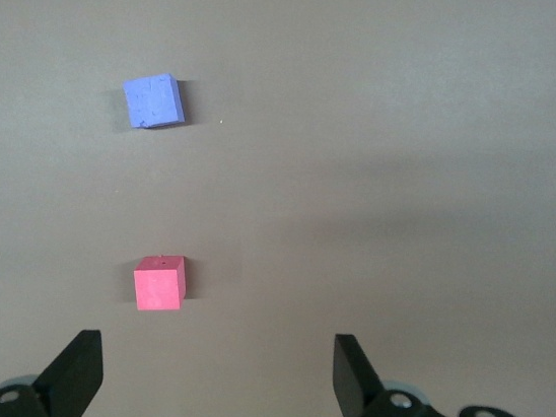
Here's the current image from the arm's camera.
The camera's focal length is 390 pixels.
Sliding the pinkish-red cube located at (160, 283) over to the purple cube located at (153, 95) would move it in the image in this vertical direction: up.
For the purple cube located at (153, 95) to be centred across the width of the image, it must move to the right.
